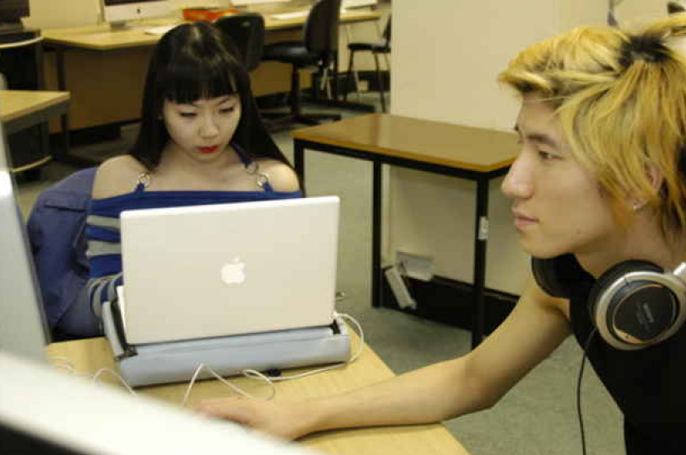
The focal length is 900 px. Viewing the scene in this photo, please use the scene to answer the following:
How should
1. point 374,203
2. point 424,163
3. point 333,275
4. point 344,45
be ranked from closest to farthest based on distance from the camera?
point 333,275 → point 424,163 → point 374,203 → point 344,45

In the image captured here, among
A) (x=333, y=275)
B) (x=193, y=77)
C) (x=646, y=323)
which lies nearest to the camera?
(x=646, y=323)

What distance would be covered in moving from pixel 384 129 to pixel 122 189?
4.21 feet

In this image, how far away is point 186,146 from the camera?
6.14ft

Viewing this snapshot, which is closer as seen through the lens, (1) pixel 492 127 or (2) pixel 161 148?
(2) pixel 161 148

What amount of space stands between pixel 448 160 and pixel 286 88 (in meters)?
4.33

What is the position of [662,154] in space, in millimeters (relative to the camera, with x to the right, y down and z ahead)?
(355, -81, 1002)

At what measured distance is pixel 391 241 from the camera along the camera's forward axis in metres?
3.33

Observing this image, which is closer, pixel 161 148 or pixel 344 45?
pixel 161 148

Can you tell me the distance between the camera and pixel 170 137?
76.4 inches

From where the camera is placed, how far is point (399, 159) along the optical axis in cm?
267

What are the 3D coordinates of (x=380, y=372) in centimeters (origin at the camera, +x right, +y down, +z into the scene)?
(6, 22, 137)

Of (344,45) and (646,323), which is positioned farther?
(344,45)

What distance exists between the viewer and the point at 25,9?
4708 millimetres

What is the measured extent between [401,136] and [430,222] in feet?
1.48

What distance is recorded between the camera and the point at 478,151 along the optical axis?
104 inches

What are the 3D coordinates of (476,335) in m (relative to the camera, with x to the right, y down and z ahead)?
(0.41, 0.33, 2.76)

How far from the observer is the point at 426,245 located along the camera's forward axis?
3237mm

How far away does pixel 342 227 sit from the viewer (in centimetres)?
411

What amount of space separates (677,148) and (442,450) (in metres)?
0.48

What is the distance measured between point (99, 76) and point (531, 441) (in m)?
3.85

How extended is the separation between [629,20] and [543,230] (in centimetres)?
30

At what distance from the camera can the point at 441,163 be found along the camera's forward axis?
8.38 feet
